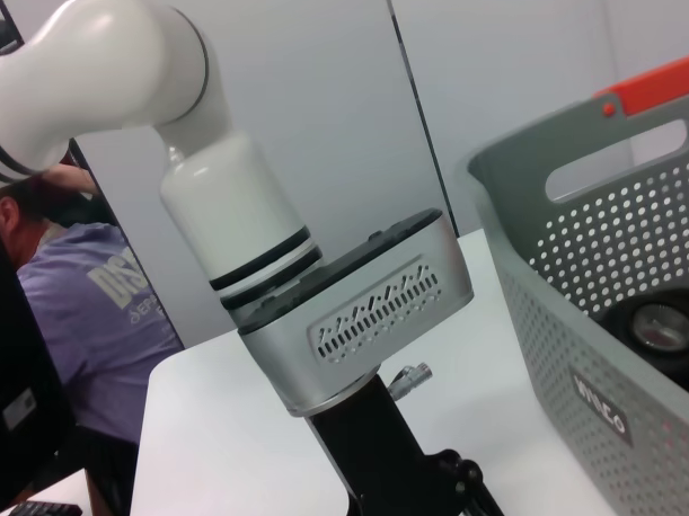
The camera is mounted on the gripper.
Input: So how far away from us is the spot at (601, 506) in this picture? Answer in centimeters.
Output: 41.5 cm.
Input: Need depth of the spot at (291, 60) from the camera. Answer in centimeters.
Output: 77.2 cm.
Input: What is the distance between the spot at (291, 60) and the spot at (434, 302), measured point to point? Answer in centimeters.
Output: 50.7 cm.
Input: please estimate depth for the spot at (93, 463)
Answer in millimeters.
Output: 1216 mm.
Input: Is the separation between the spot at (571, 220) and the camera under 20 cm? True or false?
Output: False.
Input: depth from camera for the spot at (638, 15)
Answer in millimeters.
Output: 711 mm.
